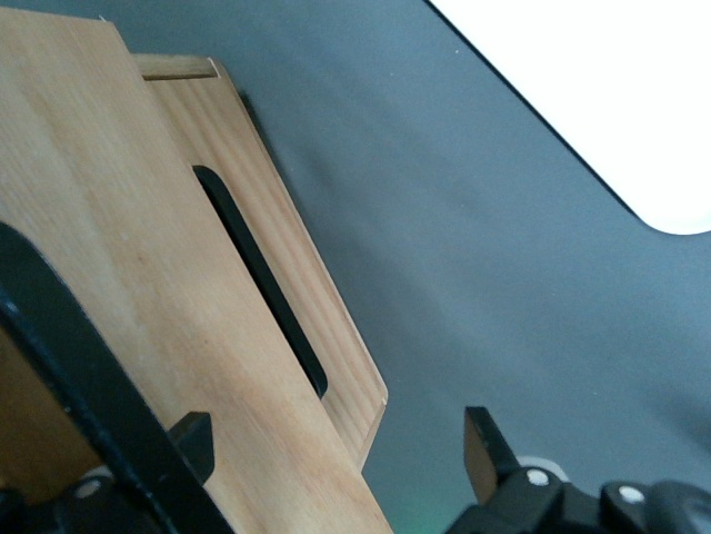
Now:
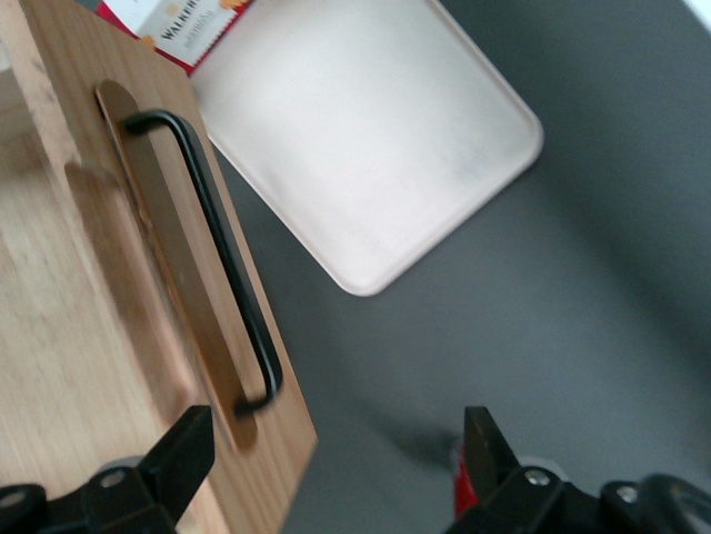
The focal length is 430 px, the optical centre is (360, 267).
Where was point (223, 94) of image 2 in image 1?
out of view
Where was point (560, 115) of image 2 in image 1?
out of view
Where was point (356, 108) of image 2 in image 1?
out of view
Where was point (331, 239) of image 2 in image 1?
[633, 141]
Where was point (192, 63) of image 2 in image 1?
out of view
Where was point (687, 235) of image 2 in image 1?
out of view
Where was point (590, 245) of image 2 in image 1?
out of view
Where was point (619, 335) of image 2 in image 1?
out of view
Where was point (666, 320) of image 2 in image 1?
out of view
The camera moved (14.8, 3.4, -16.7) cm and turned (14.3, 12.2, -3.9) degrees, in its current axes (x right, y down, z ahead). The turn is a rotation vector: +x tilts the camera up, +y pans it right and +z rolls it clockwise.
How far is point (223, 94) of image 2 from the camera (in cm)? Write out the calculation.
Same point in image 1: out of view, so can't triangulate
Depth: about 47.0 cm
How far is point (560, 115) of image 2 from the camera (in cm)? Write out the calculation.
Same point in image 1: out of view, so can't triangulate
Depth: about 42.6 cm
